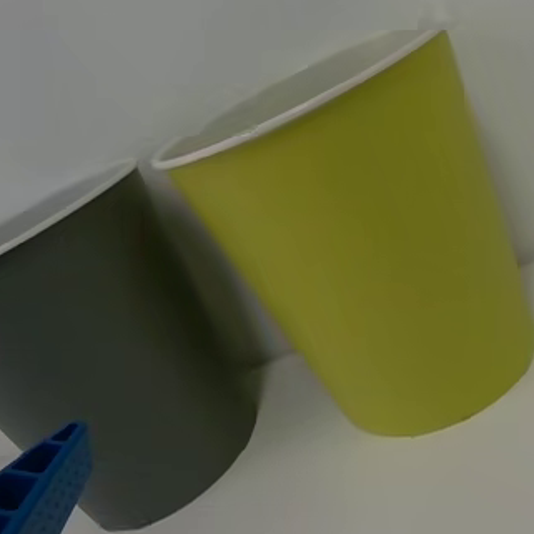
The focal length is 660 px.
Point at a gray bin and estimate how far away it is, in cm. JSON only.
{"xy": [89, 300], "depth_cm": 41.8}
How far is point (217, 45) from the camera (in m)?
0.502
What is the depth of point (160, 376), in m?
0.459
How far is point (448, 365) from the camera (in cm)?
40.8
